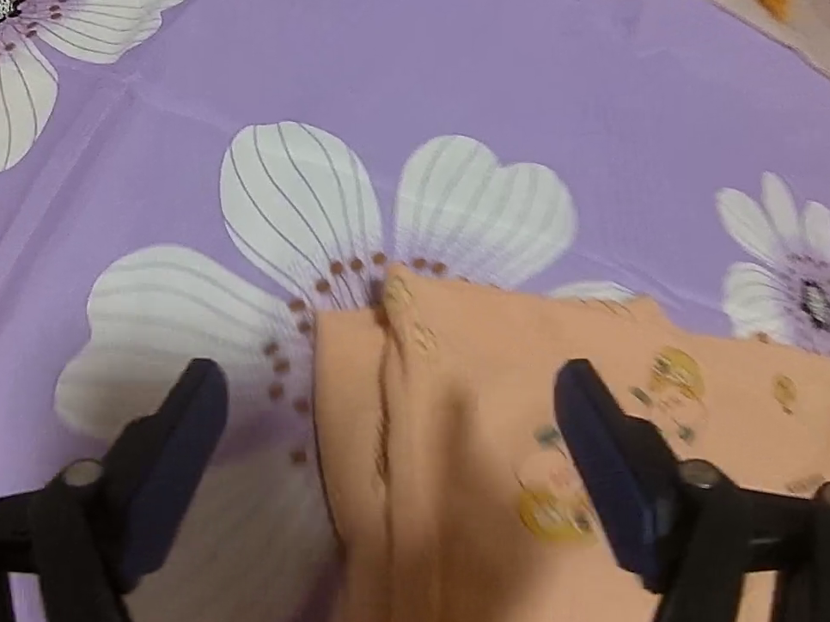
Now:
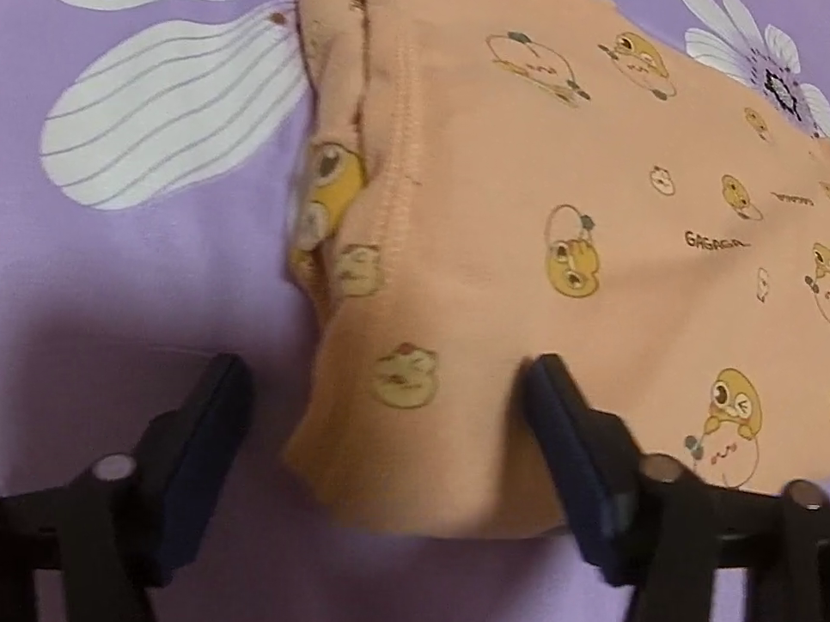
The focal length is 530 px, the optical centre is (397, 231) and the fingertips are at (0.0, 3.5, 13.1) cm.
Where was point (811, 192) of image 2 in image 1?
[828, 458]
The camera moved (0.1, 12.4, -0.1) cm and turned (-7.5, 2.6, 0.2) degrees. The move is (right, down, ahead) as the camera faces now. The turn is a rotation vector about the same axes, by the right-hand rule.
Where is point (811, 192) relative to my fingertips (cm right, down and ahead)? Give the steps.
In image 1: (828, 458)
Lens distortion: too large to triangulate
Estimated depth ≈ 22.7 cm
Right of the camera ≈ 23.0 cm
Down from the camera ≈ -2.1 cm
Offset = (right, down, depth) − fingertips = (23.0, -2.1, 22.7) − (0.0, 3.5, 13.1) = (23.0, -5.6, 9.6) cm
Between the fingers? no
